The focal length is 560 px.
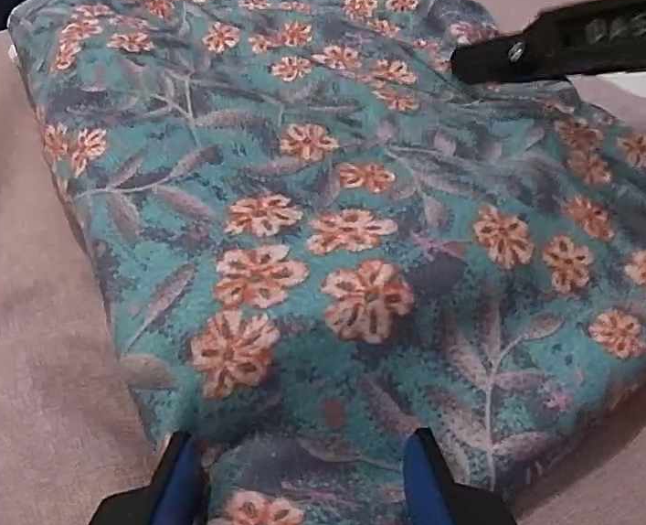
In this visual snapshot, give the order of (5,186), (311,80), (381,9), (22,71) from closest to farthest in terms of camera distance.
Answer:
1. (5,186)
2. (311,80)
3. (22,71)
4. (381,9)

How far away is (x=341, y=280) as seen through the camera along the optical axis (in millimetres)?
126

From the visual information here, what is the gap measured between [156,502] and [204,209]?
82 millimetres

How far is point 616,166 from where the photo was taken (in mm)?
183

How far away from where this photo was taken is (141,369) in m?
0.116

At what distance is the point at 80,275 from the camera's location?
5.95 inches

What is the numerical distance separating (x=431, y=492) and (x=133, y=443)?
68 millimetres

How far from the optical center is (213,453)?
0.111m

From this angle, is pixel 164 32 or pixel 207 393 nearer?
pixel 207 393

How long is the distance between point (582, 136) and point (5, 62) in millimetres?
283

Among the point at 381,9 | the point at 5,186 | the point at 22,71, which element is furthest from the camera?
the point at 381,9

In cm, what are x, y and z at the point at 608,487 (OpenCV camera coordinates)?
(7.5, 5.7, 12.4)

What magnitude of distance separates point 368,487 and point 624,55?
0.137 meters

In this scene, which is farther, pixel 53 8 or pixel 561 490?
pixel 53 8

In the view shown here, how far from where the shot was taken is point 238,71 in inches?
8.54

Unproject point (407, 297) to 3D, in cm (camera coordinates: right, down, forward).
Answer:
(1.9, 0.8, 12.7)

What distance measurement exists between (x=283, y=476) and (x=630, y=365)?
0.094 m

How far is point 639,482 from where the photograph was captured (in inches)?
4.91

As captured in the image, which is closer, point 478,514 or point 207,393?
point 478,514

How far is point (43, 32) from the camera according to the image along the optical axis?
22.3 centimetres

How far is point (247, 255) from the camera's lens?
13.4cm

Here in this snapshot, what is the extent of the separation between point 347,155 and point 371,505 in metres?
0.105

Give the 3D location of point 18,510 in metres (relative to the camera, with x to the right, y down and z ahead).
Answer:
(-0.068, 0.054, 0.103)
